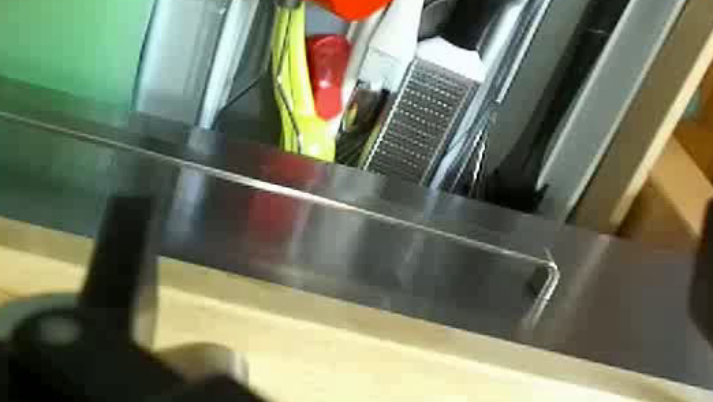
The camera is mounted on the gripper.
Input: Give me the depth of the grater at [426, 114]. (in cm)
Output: Estimated at 88.0 cm.
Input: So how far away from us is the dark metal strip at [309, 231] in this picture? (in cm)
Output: It's about 60.6 cm away.
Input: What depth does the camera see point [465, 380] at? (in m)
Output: 0.512 m, roughly.
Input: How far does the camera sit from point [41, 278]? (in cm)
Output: About 44.1 cm from the camera.
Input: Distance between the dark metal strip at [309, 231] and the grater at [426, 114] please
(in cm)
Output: That's roughly 30.3 cm.
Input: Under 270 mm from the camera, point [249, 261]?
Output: No
